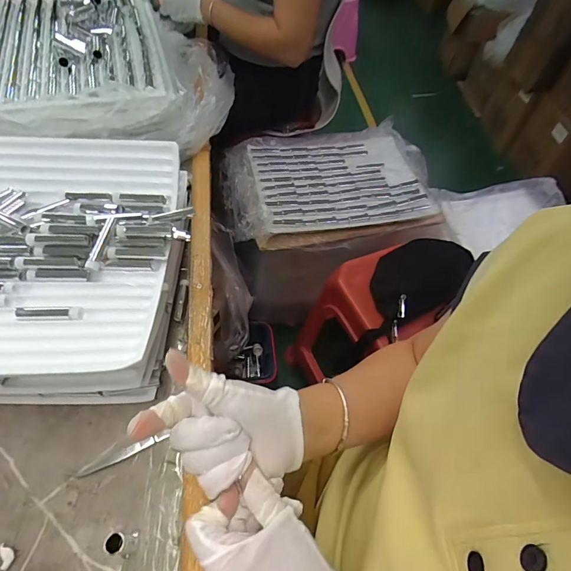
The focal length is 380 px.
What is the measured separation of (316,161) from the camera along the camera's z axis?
1.021 metres

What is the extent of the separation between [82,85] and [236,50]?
1.743 ft

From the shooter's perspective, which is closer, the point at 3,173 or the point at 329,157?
the point at 3,173

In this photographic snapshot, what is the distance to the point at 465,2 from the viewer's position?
7.328ft

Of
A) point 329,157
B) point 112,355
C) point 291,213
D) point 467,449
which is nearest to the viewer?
point 467,449

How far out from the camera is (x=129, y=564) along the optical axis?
1.144ft

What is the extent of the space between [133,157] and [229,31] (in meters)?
0.636

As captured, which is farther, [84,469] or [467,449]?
[84,469]

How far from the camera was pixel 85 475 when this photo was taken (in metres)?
0.388

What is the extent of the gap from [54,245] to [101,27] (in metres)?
0.523

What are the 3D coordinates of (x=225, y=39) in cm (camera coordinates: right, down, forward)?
(-15.5, -63.0, 96.3)

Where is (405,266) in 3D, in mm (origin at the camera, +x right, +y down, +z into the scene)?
(252, -40, 791)

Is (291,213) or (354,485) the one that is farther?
(291,213)

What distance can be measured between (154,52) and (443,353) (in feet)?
2.451

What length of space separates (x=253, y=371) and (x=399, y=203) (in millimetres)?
664

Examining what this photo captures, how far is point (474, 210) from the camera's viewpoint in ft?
3.407

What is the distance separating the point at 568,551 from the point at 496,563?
0.037 m

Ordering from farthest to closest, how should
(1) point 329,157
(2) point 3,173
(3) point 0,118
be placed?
(1) point 329,157 → (3) point 0,118 → (2) point 3,173

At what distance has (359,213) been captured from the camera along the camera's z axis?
36.25 inches

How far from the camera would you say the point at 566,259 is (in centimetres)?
21.6

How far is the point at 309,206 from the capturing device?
36.22 inches

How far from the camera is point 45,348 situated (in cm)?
35.7

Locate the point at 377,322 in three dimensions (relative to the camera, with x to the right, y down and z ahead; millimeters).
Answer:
(178, 73, 729)
